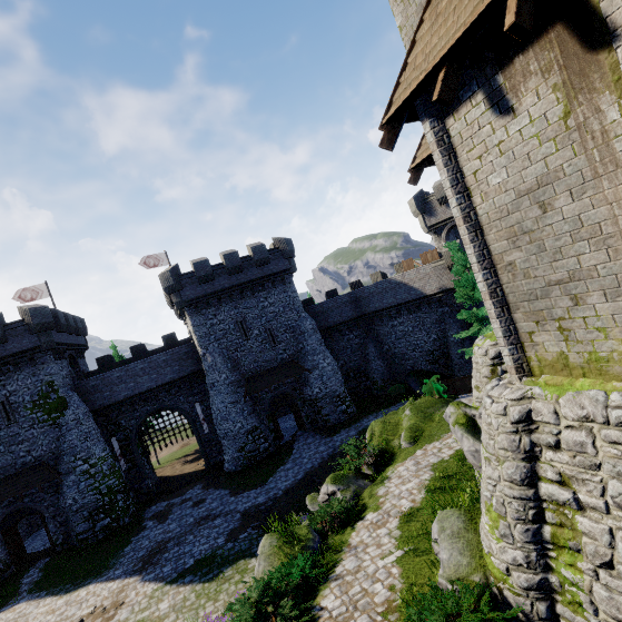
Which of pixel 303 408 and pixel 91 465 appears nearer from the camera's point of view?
pixel 91 465

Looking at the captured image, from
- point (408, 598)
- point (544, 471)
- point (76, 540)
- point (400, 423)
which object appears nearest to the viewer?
point (544, 471)

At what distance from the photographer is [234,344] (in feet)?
99.9

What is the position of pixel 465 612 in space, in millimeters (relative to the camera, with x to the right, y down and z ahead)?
(2857, 5586, 6540)

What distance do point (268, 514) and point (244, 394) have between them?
35.4 ft

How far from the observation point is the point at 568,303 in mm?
5665

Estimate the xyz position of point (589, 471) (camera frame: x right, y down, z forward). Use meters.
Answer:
(4.34, 2.51, 5.56)

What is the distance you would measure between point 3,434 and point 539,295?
32.4 metres

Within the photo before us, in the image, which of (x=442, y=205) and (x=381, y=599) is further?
(x=442, y=205)

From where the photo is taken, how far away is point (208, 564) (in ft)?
55.3

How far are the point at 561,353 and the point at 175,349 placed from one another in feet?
99.3

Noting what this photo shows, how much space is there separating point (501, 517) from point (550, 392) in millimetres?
2711

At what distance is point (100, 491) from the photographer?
2540cm

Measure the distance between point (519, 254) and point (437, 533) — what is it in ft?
22.0

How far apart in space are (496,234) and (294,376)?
25981 mm

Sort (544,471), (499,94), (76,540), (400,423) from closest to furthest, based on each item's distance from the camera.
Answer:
1. (499,94)
2. (544,471)
3. (400,423)
4. (76,540)

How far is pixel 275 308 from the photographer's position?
3202cm

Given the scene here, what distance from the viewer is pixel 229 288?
30470mm

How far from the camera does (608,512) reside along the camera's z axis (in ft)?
17.7

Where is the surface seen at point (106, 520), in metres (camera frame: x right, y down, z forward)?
(-14.64, 14.96, 25.17)

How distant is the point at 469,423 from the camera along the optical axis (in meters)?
9.82

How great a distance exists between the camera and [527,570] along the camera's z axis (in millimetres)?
6501

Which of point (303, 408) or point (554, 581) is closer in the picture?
point (554, 581)
